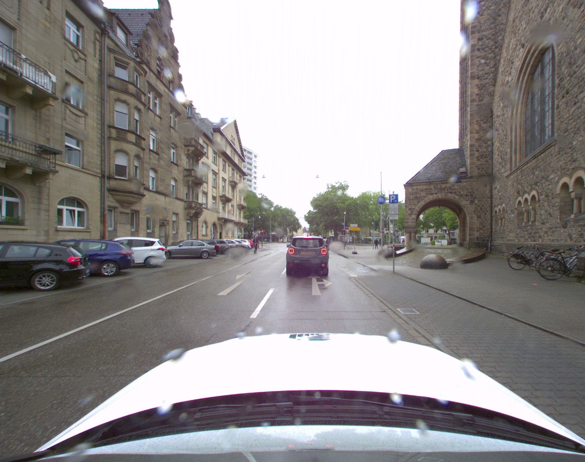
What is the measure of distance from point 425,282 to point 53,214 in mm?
19056

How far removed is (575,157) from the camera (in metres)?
9.51

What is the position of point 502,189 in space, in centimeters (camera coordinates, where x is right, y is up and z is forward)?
(1616, 312, 1835)

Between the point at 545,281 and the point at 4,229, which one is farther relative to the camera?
the point at 4,229

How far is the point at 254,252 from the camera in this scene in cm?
3057

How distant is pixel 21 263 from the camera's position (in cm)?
751

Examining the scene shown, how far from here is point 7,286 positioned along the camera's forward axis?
291 inches

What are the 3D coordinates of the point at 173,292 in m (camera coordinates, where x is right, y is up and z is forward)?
(-3.56, -1.83, 7.65)

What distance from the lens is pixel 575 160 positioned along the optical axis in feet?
31.1

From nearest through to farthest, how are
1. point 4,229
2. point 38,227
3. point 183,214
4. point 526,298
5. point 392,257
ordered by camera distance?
point 526,298 < point 4,229 < point 38,227 < point 392,257 < point 183,214

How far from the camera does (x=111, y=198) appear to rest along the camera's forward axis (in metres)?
18.7

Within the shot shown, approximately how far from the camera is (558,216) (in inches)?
420

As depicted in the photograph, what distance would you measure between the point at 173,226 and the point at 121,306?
939 inches

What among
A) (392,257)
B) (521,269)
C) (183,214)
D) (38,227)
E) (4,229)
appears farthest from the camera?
(183,214)

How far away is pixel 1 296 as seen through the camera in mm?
7129

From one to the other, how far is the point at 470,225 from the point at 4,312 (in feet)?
89.7

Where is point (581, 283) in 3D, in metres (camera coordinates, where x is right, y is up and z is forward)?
(8.69, -1.56, 6.95)

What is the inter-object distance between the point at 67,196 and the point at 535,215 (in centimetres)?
2705

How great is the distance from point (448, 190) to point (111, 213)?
91.6 ft

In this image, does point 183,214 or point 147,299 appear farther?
point 183,214

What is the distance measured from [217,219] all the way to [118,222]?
2052 cm

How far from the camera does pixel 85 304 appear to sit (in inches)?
249
